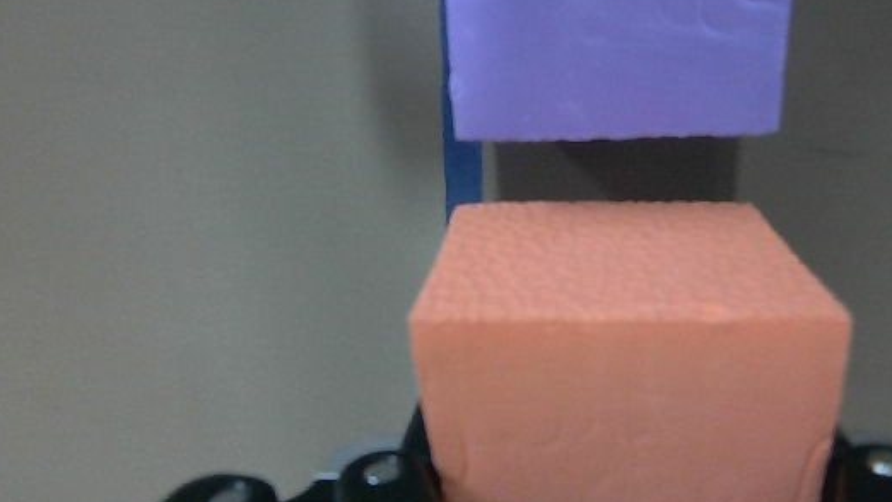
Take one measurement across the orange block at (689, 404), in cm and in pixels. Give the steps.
Actual size ≈ 5.6 cm
Opposite edges: (422, 404), (838, 404)
Size in pixels = 838 − 422 = 416 px
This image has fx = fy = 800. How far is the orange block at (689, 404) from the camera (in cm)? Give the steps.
Depth = focal length × actual size ÷ size in pixels = 800 × 5.6 ÷ 416 = 10.8 cm
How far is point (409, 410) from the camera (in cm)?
23.3
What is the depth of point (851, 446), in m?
0.110
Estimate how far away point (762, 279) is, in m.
0.114
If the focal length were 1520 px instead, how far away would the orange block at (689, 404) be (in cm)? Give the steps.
Depth = focal length × actual size ÷ size in pixels = 1520 × 5.6 ÷ 416 = 20.5 cm
